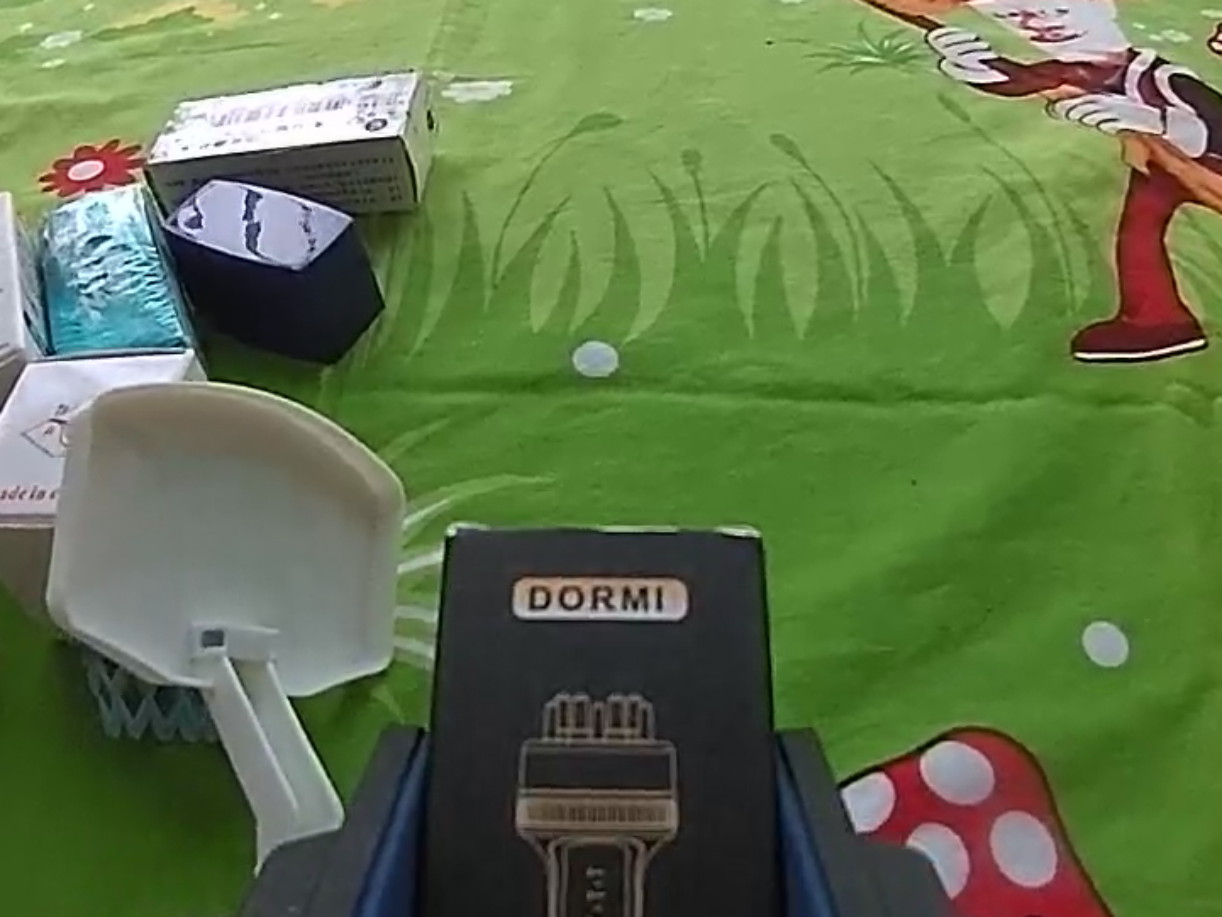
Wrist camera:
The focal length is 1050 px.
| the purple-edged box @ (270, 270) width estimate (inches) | 1.4 |
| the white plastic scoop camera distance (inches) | 6.2 |
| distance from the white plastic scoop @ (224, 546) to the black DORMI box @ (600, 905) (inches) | 3.6 |
